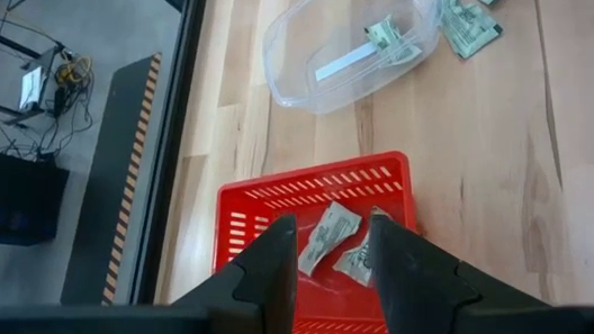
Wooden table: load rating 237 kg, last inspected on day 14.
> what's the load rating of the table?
237 kg
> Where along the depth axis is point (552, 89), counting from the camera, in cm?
22.8 centimeters
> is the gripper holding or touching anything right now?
No, the fingers look open with nothing clearly gripped between them.
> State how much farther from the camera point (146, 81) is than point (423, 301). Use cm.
194.7 centimeters
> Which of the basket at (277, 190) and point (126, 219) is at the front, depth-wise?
The basket at (277, 190)
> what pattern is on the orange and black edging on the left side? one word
Stripes
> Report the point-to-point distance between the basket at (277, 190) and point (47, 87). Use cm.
298.9 centimeters
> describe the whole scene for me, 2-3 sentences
A top-down view of a light wooden work surface with a red slotted plastic basket and a clear plastic container on it, each with small packets inside. More small greenish-white packets lie on the surface near the top right. Dark gripper fingers reach in from the bottom, and a grey floor with cables and dark equipment is visible at the left.
